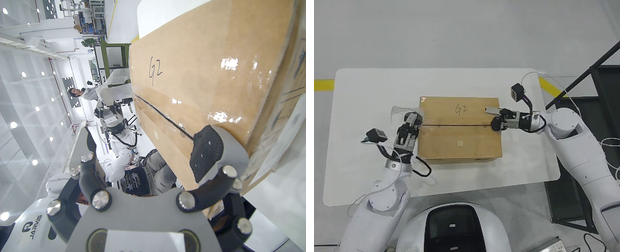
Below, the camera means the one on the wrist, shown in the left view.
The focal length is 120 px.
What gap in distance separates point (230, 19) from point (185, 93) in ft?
0.220

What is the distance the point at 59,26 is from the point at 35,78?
262.3cm

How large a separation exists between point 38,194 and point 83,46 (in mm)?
6746

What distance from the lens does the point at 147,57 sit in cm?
18.6

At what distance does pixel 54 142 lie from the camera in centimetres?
534.4

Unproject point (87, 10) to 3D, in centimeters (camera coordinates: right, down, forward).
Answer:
(-251.0, -473.4, 436.4)

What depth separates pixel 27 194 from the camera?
11.918 feet

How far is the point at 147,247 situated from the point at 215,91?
9.8 cm

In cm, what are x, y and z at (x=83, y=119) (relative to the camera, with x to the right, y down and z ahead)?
(-357.9, -17.2, 626.4)

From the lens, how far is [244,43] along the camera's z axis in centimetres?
5.9

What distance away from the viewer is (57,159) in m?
5.154

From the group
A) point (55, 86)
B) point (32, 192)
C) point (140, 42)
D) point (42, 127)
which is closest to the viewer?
point (140, 42)

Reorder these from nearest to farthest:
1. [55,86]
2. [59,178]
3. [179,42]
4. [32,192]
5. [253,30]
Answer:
[253,30]
[179,42]
[59,178]
[32,192]
[55,86]

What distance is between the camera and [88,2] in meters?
4.115

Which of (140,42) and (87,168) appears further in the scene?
(140,42)

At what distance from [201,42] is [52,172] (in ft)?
21.603

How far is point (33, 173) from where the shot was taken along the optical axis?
4.067m

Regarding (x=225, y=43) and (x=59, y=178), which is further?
(x=59, y=178)

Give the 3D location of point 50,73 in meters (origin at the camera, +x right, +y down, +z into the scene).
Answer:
(-5.202, -2.625, 5.782)

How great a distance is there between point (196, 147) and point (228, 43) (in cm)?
7.7

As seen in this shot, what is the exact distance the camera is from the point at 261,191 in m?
0.221

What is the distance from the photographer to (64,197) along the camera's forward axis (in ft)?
0.224

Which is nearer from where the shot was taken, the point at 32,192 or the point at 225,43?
the point at 225,43
